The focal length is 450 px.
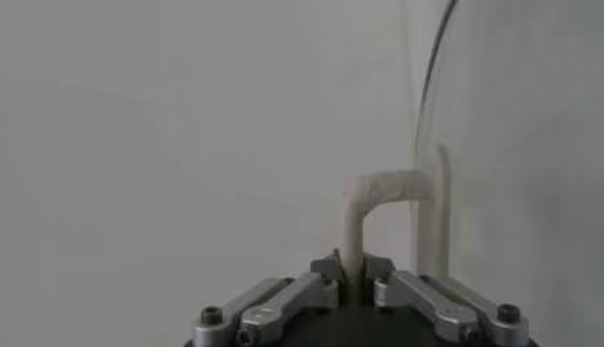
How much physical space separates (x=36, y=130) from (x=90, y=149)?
0.207 feet

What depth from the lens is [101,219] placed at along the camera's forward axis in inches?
20.17

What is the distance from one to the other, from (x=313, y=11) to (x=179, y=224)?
0.930ft

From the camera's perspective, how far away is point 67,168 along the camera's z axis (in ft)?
1.671

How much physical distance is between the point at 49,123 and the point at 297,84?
277 mm

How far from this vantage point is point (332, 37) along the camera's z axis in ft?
1.657

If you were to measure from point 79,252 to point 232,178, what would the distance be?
0.188 m

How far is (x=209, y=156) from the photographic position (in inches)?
20.11

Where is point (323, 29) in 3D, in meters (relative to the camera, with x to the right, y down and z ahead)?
(0.025, -0.164, 0.504)

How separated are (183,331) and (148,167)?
18.9 cm

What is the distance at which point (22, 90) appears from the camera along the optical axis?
505 mm

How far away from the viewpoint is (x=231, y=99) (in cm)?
50.8

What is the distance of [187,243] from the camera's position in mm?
515

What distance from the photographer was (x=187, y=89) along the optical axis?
0.507 metres

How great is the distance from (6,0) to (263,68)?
0.292m

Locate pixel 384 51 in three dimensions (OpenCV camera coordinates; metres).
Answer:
(0.093, -0.137, 0.497)

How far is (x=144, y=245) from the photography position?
514mm

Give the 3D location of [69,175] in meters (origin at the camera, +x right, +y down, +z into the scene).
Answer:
(-0.258, 0.002, 0.510)
